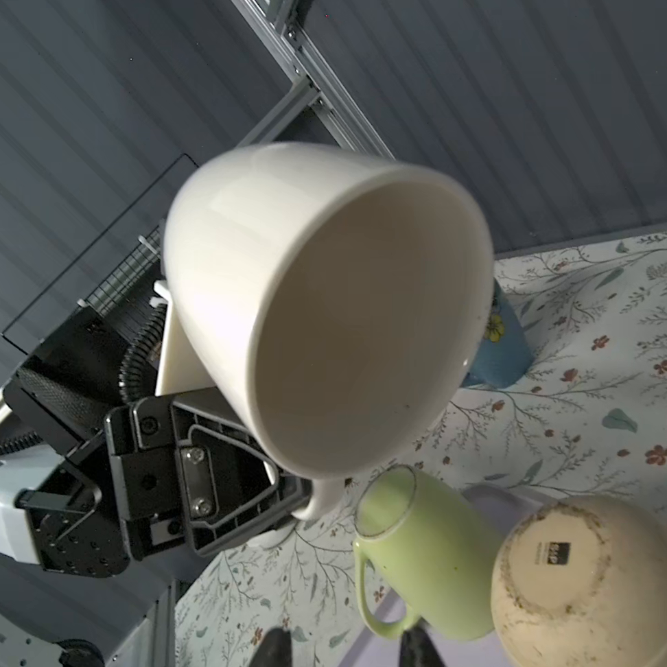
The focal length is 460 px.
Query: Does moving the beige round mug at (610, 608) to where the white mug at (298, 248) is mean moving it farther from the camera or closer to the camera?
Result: closer
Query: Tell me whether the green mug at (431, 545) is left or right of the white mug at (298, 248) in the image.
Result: right
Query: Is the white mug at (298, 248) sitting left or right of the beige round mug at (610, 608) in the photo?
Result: left
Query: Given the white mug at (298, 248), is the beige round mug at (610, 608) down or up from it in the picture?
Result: down
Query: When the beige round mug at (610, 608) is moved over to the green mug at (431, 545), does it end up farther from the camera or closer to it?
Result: farther
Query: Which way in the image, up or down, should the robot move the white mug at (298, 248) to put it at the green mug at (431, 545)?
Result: down
